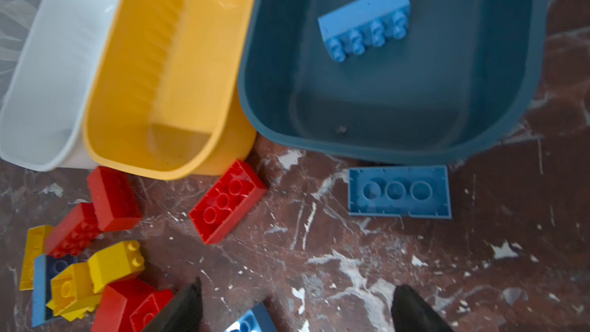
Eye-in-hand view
To bring the tool in line with the blue lego @ (398, 190), nudge it right.
The depth of the blue lego @ (398, 190) is 7.1 in.
